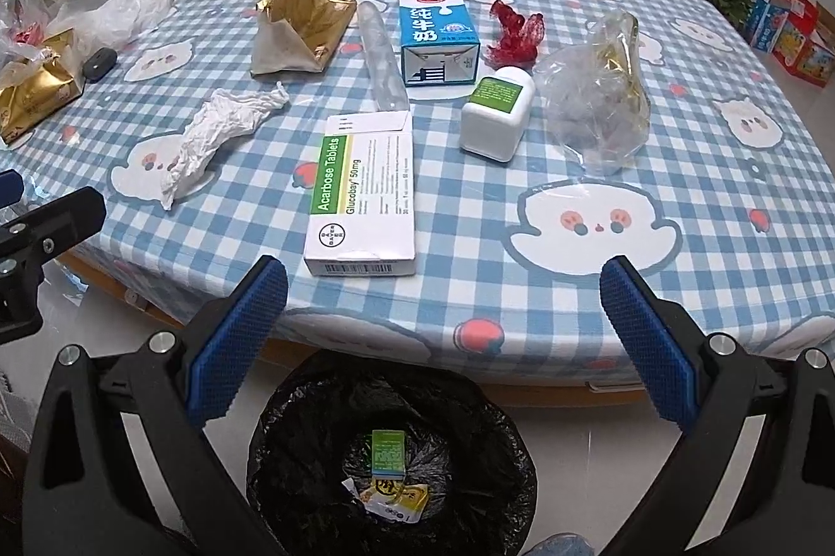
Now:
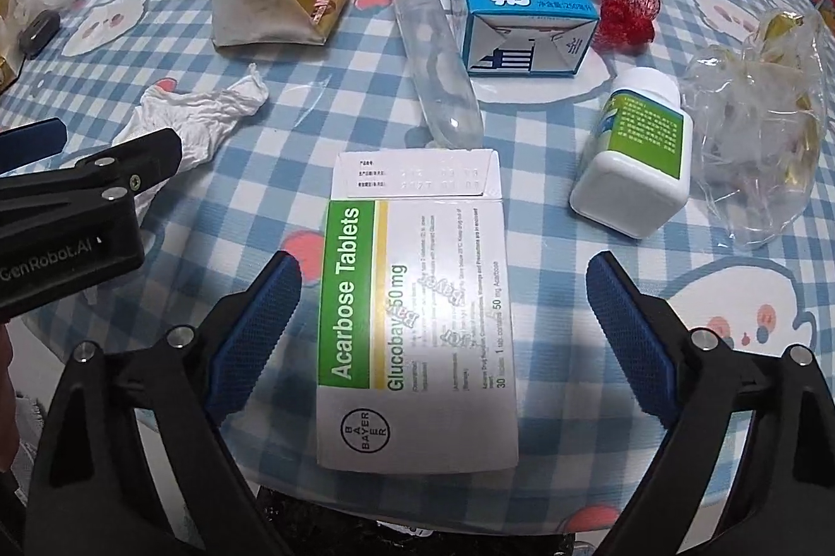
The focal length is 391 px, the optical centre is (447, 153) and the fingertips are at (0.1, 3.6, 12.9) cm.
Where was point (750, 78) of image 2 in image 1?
[579, 60]
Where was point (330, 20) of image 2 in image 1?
[325, 58]
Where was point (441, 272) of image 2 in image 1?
[377, 162]
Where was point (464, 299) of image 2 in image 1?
[388, 173]
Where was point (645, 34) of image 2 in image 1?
[530, 54]
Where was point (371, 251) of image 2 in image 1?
[343, 155]
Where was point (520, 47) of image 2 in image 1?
[435, 66]
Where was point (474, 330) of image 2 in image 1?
[392, 186]
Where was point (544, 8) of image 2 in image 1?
[445, 41]
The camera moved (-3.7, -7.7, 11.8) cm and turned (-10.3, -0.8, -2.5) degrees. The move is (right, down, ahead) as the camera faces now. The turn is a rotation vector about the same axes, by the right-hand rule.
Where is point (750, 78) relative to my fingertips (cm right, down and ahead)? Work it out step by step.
Match in image 1: (579, 60)
Lens distortion: too large to triangulate
Depth ≈ 13.4 cm
Right of the camera ≈ 13.6 cm
Down from the camera ≈ -3.4 cm
Offset = (right, down, depth) - fingertips = (13.6, -3.4, 13.4) - (0.1, 3.6, 12.9) = (13.5, -7.0, 0.5) cm
Would the fingertips close on that exact spot? no
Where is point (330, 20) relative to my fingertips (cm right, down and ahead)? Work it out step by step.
Match in image 1: (325, 58)
Lens distortion: small
Without the rotation = (325, 58) rotated by (10.3, 0.8, 2.5) degrees = (329, -26)
Shift in y = -26 - 20 = -46 px
Pixels from centre = -26 - 153 = -179 px
Depth = (focal length × move down - pixels from centre × move ahead) / shift = (391 × (-7.7) - (-179) × 11.8) / (-46) = (-3010.7 - (-2112.2)) / (-46) = -898.5 / (-46) = 19.5 cm
Right of the camera ≈ -6.4 cm
Down from the camera ≈ -7.2 cm
Offset = (right, down, depth) - fingertips = (-6.4, -7.2, 19.5) - (0.1, 3.6, 12.9) = (-6.5, -10.8, 6.6) cm
Would the fingertips close on that exact spot? no
